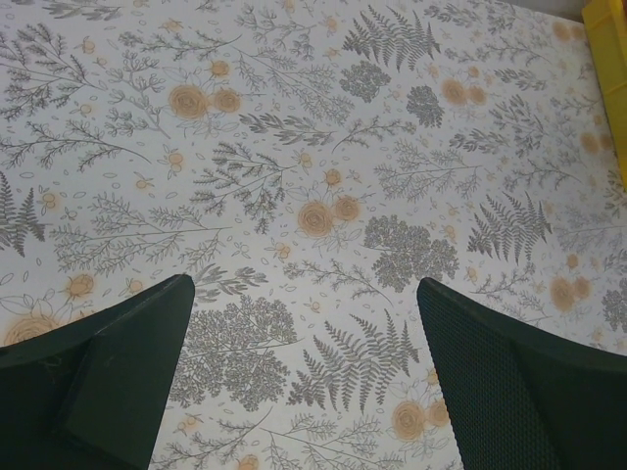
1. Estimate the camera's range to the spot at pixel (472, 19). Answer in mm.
575 millimeters, roughly.
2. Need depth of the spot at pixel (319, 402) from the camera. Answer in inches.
Estimated at 15.0 inches.
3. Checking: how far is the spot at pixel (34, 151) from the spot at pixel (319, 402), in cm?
Straight line: 35.7 centimeters.
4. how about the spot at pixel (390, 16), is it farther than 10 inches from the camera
Yes.
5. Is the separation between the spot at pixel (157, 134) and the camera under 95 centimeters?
Yes.
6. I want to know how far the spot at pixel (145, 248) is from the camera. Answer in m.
Around 0.357 meters.
